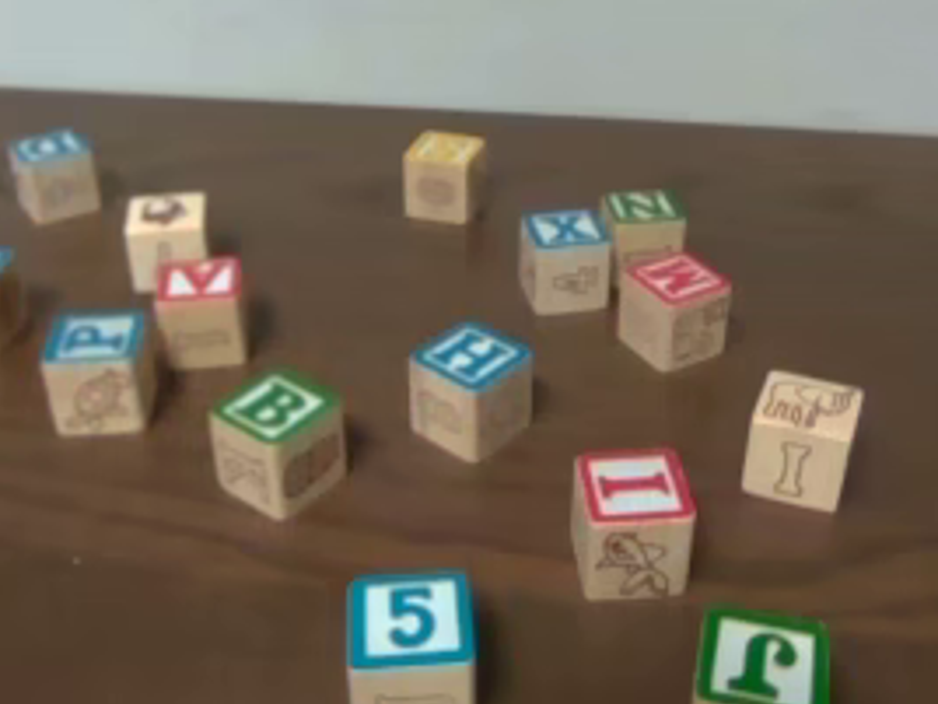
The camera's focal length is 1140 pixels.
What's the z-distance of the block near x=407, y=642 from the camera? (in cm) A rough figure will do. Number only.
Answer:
27
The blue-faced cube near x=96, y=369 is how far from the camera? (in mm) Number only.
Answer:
364
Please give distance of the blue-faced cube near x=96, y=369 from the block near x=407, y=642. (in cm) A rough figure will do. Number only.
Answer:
16
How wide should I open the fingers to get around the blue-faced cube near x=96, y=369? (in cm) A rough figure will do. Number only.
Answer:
3
